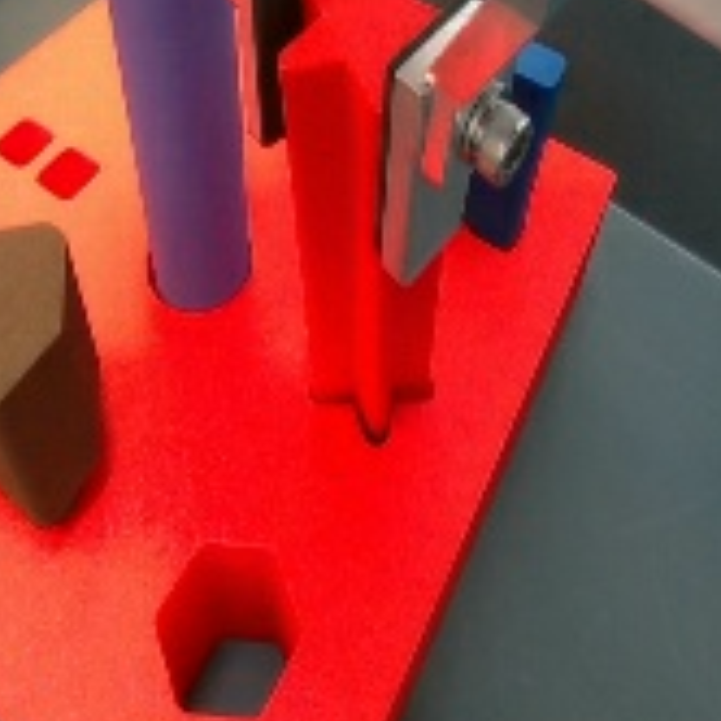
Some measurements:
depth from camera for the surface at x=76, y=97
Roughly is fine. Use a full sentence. The camera sees the surface at x=76, y=97 at a depth of 261 millimetres.
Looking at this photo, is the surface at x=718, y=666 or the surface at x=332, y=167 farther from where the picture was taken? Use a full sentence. Between the surface at x=332, y=167 and the surface at x=718, y=666, the one that lies farther from the camera is the surface at x=718, y=666.
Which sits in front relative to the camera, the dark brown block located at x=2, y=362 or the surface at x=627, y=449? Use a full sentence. Checking the dark brown block located at x=2, y=362 against the surface at x=627, y=449, the one with less depth is the dark brown block located at x=2, y=362.
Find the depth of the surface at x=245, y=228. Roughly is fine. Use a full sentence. In this image, the depth of the surface at x=245, y=228 is roughly 210 millimetres.
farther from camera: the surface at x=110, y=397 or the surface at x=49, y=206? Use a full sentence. Of the pair the surface at x=110, y=397 and the surface at x=49, y=206, the one farther out is the surface at x=49, y=206.
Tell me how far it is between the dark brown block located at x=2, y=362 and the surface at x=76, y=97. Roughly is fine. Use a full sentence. In the real scene, the dark brown block located at x=2, y=362 and the surface at x=76, y=97 are separated by 150 millimetres, point to point.
